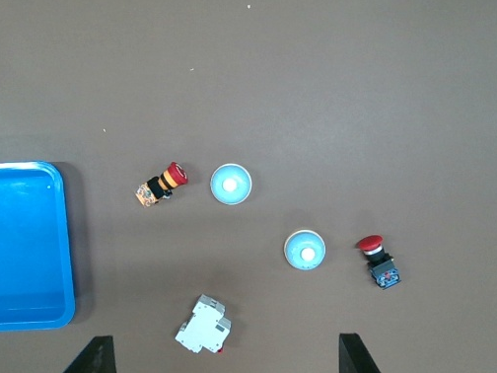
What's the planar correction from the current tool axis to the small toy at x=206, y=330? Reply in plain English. The gripper should go 5.5 cm to the left and 18.4 cm down.
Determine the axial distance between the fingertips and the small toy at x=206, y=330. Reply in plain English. About 40.4 cm along the axis.
